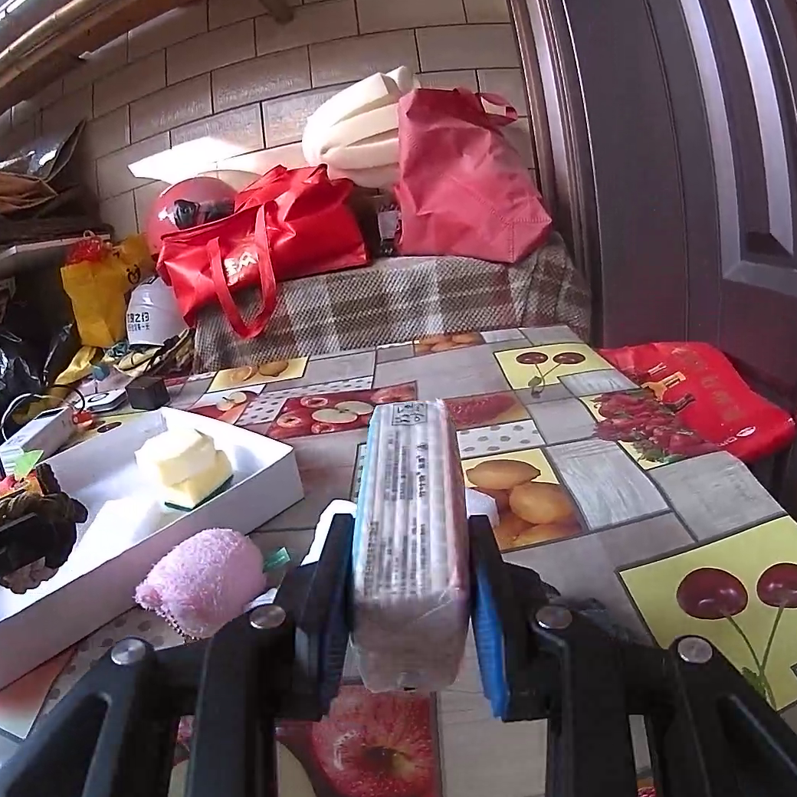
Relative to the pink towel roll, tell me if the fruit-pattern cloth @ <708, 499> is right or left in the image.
Right.

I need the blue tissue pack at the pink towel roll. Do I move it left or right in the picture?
Left.

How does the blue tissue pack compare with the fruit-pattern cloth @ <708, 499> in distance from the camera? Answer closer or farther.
Closer.

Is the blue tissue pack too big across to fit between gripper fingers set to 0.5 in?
Yes.

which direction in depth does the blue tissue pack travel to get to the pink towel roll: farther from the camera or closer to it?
Farther.

